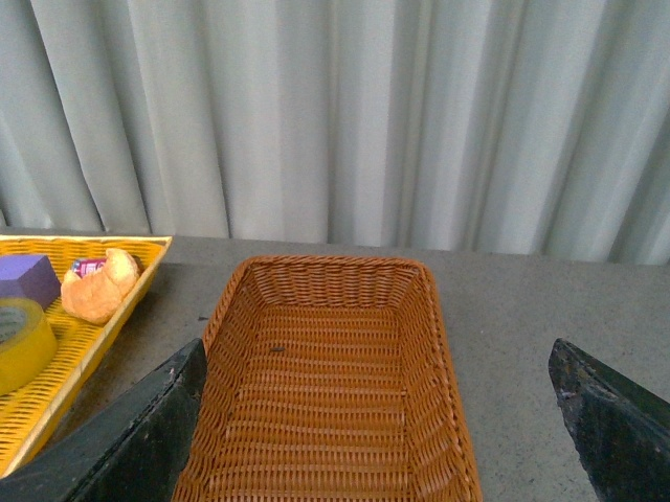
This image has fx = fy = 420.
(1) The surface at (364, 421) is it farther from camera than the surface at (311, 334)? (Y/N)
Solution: N
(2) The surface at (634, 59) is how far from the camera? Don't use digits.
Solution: Fifty-four centimetres
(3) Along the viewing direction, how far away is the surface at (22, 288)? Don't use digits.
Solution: Fifty centimetres
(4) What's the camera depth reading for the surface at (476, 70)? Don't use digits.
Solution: Fifty-five centimetres
